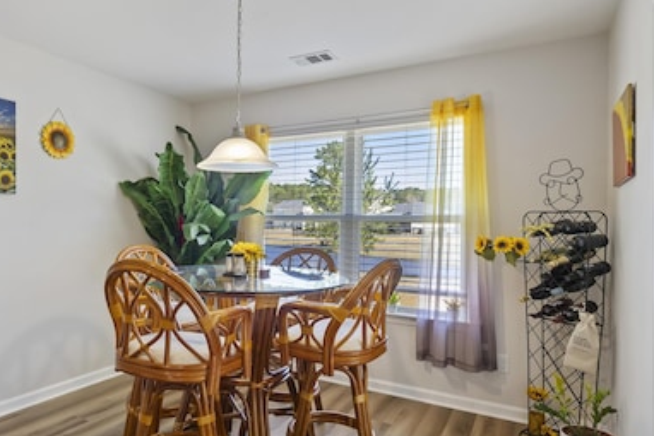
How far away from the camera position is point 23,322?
289cm

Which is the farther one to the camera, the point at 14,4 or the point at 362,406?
the point at 14,4

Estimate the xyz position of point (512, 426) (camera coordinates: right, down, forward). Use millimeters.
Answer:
(1137, 1324, 3136)

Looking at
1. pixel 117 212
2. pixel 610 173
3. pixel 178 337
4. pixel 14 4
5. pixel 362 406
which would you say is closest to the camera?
pixel 178 337

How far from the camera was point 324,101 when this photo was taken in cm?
398

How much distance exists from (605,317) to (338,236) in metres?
1.83

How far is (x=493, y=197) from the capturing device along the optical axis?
3.39 meters

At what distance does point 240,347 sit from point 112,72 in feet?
9.10

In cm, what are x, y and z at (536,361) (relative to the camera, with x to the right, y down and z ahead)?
(130, 93, 322)

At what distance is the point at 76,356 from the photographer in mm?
3263

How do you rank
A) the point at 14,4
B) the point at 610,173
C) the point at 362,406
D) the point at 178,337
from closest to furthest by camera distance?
the point at 178,337, the point at 362,406, the point at 14,4, the point at 610,173

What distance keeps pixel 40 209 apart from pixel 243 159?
1636 millimetres

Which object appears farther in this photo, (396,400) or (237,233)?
(237,233)

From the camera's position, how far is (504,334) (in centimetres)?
332

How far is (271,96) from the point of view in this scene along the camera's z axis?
13.7ft

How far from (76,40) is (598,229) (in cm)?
348

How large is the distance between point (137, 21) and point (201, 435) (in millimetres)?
2317

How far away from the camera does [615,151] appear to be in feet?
8.74

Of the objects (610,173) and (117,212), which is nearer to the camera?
(610,173)

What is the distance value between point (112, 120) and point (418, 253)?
2611 millimetres

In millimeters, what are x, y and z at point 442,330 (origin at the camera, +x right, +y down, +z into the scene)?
(761, 784, 3374)

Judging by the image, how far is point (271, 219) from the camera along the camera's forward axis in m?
4.18

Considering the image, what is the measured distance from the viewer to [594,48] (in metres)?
3.18
